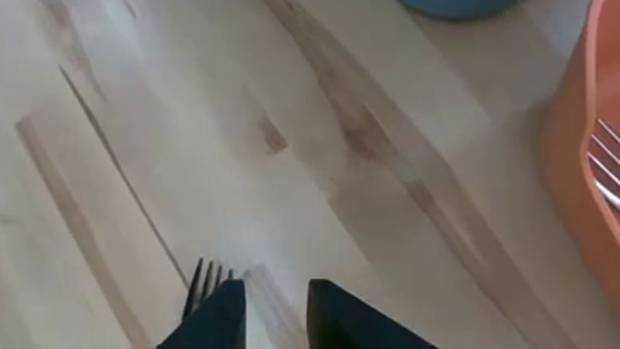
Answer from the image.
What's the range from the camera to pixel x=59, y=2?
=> 32.2 cm
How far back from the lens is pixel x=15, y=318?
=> 28.6 cm
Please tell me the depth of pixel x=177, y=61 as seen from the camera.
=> 30.4 cm
